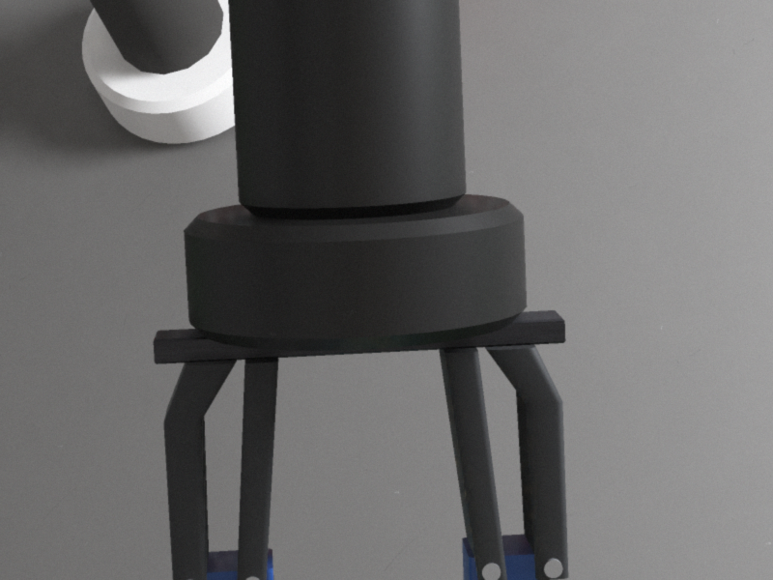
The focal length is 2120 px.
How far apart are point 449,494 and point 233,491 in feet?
0.309

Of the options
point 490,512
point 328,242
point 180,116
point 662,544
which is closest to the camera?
point 328,242

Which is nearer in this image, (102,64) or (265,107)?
(265,107)

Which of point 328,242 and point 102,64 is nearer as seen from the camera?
point 328,242

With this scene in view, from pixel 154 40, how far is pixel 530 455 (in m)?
0.480

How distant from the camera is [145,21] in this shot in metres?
0.929

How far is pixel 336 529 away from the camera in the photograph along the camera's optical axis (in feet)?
2.904

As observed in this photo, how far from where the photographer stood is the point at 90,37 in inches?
38.77

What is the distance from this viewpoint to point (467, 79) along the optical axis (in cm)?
97.2

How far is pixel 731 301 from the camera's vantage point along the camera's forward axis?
894 mm

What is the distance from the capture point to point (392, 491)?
0.888m

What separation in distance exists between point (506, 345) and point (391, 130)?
6.3 centimetres

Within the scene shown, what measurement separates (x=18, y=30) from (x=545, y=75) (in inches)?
10.47

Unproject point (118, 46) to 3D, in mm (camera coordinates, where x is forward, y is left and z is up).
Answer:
(963, 122, 111)

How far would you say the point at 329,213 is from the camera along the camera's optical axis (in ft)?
1.586

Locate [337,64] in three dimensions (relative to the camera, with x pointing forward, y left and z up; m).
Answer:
(0.477, 0.011, 0.051)

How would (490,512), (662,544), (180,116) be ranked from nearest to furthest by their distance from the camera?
(490,512), (662,544), (180,116)

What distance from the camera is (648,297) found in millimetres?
903

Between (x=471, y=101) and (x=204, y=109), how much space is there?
4.79 inches

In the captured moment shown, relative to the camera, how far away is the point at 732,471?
33.86 inches

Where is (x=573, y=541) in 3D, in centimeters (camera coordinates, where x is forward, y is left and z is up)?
(86.1, -7.6, -10.2)

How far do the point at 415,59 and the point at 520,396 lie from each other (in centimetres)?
9.0

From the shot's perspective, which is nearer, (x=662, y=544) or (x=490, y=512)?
(x=490, y=512)
